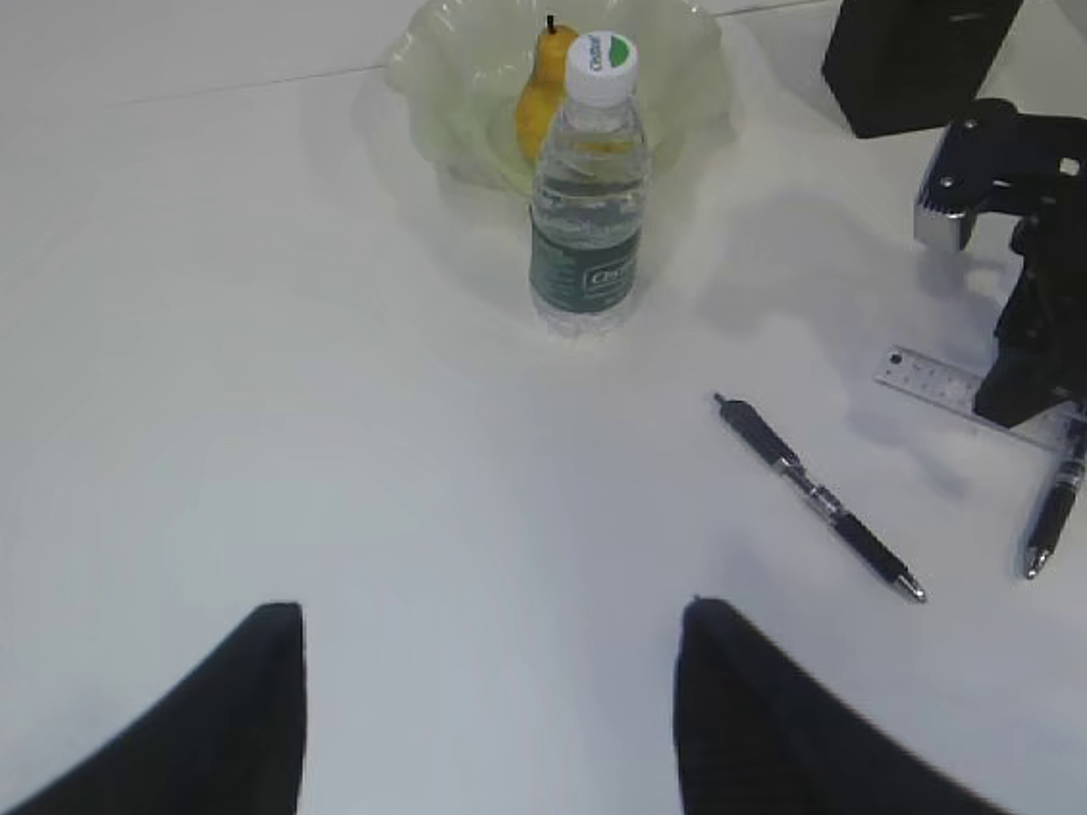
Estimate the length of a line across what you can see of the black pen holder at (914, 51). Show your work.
Actual size: about 10.3 cm
Edge pixels: (825, 62), (991, 62)
Size in pixels = 991 - 825 = 166 px
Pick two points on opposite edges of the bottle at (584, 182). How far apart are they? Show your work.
Actual size: about 5.3 cm
Edge pixels: (537, 176), (643, 190)
Size in pixels = sqrt((643 - 537)^2 + (190 - 176)^2) = 107 px
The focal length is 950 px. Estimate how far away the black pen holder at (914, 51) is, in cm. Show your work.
Depth = focal length * actual size / size in pixels = 950 * 10.3 / 166 = 58.9 cm
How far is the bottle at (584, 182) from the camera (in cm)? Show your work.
Depth = focal length * actual size / size in pixels = 950 * 5.3 / 107 = 47.1 cm
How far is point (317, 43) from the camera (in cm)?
71.2
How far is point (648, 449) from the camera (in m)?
0.518
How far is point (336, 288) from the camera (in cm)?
58.8
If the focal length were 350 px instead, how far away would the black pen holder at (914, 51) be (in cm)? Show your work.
Depth = focal length * actual size / size in pixels = 350 * 10.3 / 166 = 21.7 cm
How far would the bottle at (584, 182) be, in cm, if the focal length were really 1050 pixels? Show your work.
Depth = focal length * actual size / size in pixels = 1050 * 5.3 / 107 = 52.0 cm
